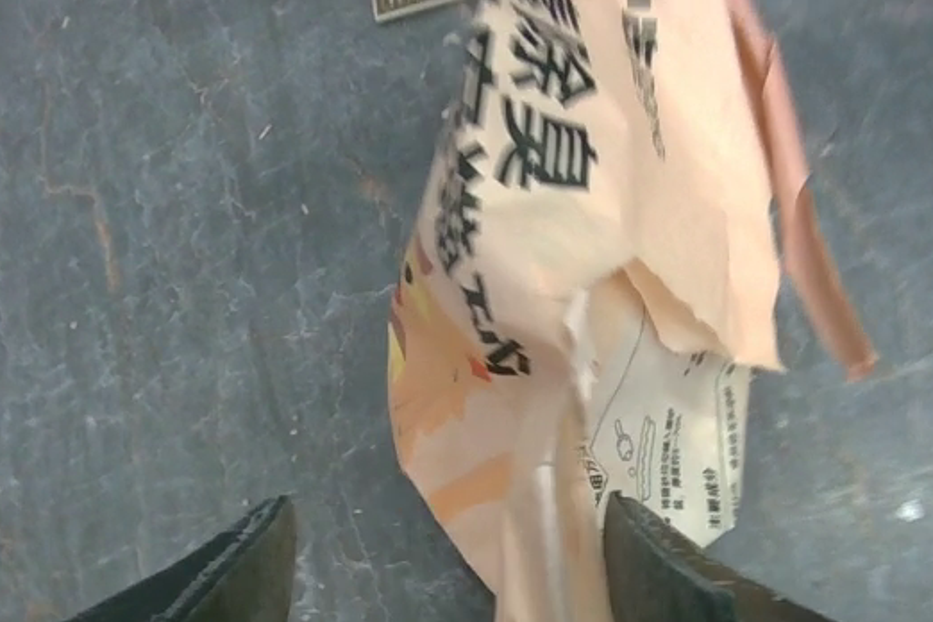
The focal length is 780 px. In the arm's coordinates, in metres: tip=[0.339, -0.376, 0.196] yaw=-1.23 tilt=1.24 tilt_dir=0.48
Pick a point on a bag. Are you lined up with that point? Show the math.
Bag: at (556, 324)
Where the gripper would land if lowered straight down: (623, 602)
Offset right in the image: about 0.024 m (as if seen from straight overhead; perspective puts the point's pixel left of the landing spot)
Offset up in the image: about 0.034 m
Image right, in the arm's axes = (cos(yaw), sin(yaw)) = (cos(-1.23), sin(-1.23)) = (0.334, -0.942)
Image up, in the arm's axes = (-sin(yaw), cos(yaw)) = (0.942, 0.334)
Move = offset right * image right + offset up * image up = 0.024 * (0.334, -0.942) + 0.034 * (0.942, 0.334) = (0.040, -0.011) m
New position = tip + move = (0.339, -0.376) + (0.040, -0.011) = (0.379, -0.387) m
Length of the move = sqrt(0.040^2 + (-0.011)^2) = 0.041 m
Lined up (within 0.02 m)? 0.041 >= 0.02, so no
